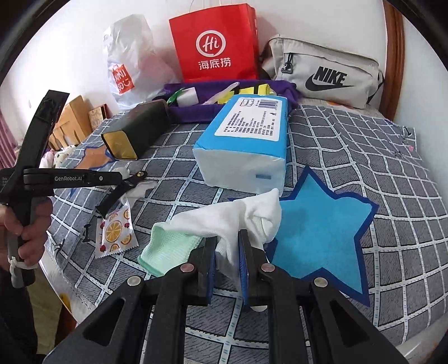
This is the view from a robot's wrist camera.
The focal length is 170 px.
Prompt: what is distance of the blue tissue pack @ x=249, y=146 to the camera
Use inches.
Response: 5.9 inches

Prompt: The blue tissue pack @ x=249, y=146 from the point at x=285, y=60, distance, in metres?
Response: 0.387 metres

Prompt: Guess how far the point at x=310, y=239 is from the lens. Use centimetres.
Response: 13.8 centimetres

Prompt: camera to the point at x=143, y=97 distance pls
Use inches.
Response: 17.1 inches

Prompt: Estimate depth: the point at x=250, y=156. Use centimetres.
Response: 14.9 centimetres

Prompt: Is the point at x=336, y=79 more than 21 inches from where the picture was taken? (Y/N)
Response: N

